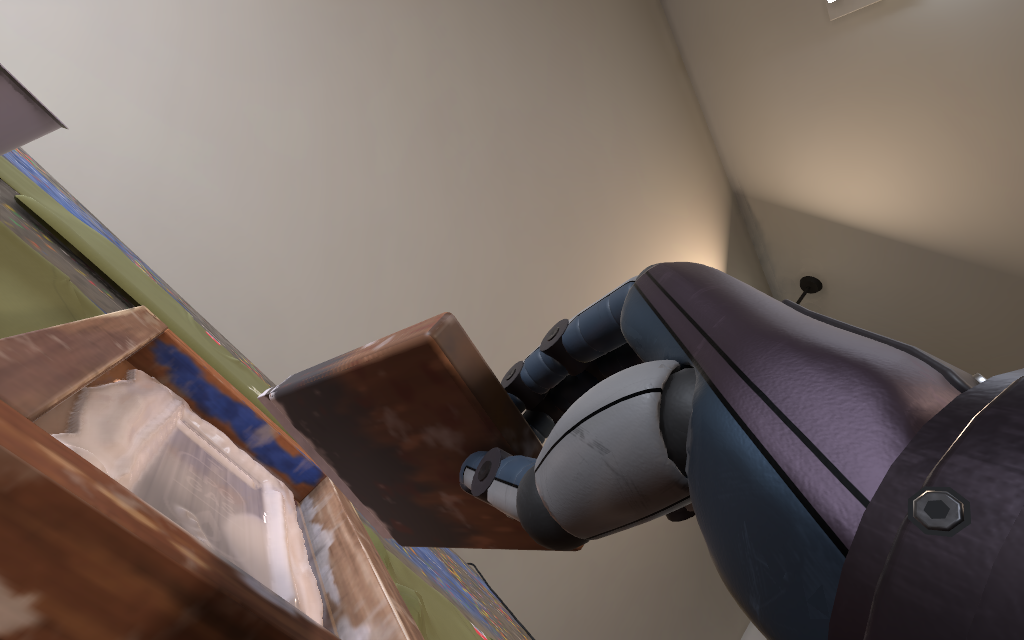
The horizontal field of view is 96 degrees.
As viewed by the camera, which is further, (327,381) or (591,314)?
(327,381)

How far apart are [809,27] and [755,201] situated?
740mm

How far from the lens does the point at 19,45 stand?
919 mm

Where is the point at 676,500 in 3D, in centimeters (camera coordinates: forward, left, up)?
(7.6, -2.7, -3.0)

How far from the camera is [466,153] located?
4.750ft

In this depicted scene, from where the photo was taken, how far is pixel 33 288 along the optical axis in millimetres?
296

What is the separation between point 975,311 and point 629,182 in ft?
4.728

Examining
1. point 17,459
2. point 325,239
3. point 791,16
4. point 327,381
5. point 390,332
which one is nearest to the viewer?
point 17,459

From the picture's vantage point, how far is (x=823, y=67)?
1.603 metres

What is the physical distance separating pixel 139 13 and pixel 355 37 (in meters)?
0.467

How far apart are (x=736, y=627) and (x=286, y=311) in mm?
2859

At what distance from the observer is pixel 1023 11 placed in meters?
1.216

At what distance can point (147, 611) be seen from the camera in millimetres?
117

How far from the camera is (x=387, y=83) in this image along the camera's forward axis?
1301 millimetres

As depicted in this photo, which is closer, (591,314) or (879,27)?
(591,314)

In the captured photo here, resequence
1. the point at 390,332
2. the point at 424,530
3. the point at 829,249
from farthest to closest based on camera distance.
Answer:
the point at 829,249, the point at 390,332, the point at 424,530

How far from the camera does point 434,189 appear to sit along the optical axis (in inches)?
55.24

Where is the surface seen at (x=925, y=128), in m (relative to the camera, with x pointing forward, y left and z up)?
(1.524, -1.364, 0.632)

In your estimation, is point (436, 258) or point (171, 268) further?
point (436, 258)

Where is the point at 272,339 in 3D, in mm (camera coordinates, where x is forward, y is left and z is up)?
(1207, 625, -51)

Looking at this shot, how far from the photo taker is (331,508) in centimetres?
35.6

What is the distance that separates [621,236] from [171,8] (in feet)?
4.869

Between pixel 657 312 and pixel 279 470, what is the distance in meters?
0.386
